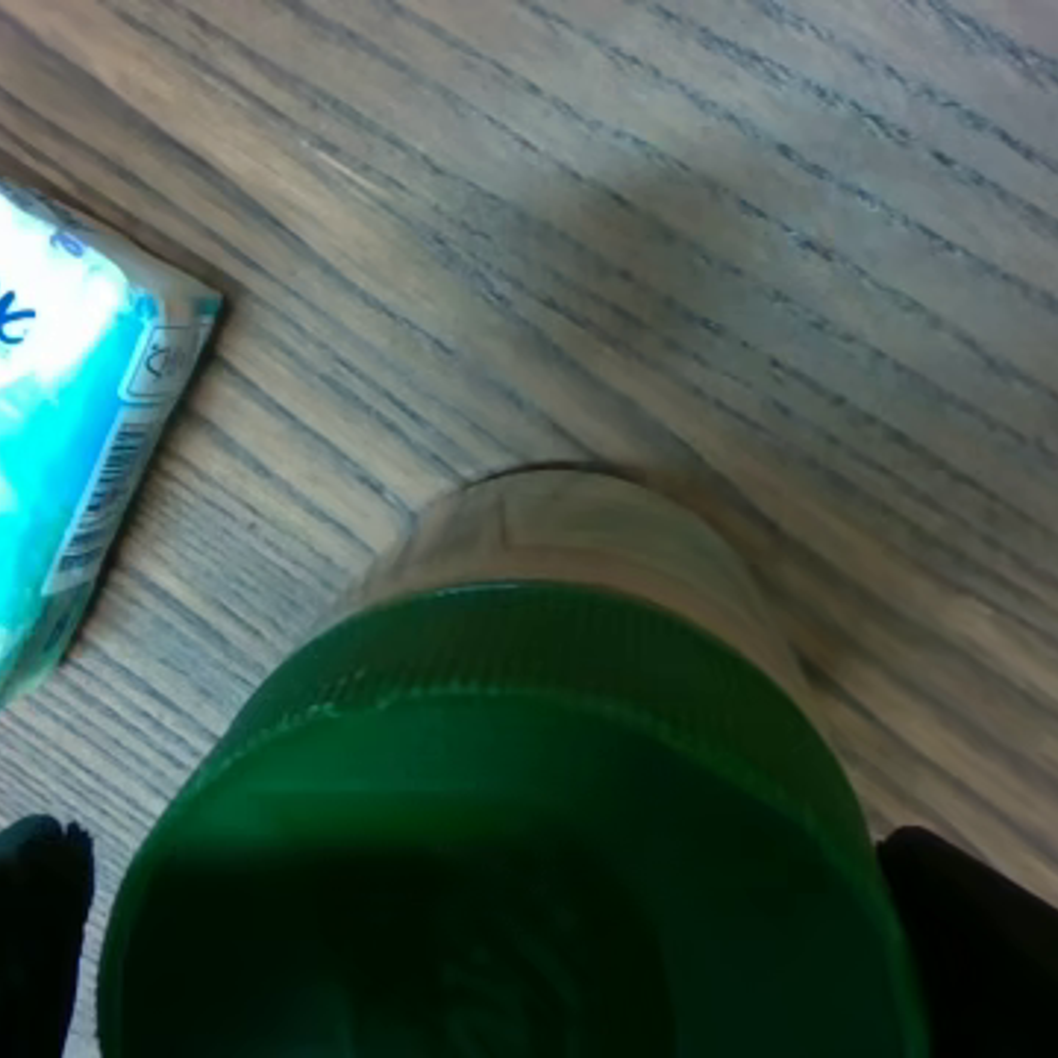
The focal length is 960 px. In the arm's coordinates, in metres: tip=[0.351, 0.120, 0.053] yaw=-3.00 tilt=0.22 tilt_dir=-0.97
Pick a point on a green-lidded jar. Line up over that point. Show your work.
Green-lidded jar: pixel (509, 847)
Going straight down, the gripper lands at: (495, 874)
Offset right in the image ≈ 0.003 m
Offset up in the image ≈ 0.017 m
Image right, in the arm's axes = (cos(yaw), sin(yaw)) = (cos(-3.00), sin(-3.00)) = (-0.990, -0.141)
Image up, in the arm's axes = (-sin(yaw), cos(yaw)) = (0.141, -0.990)
Move = offset right × image right + offset up × image up = 0.003 × (-0.990, -0.141) + 0.017 × (0.141, -0.990) = (-0.001, -0.017) m
Target = tip + move = (0.351, 0.120) + (-0.001, -0.017) = (0.350, 0.103) m
Distance to move = √((-0.001)² + (-0.017)²) = 0.017 m
Lined up before the move (within 0.02 m)? 0.017 < 0.02, so yes
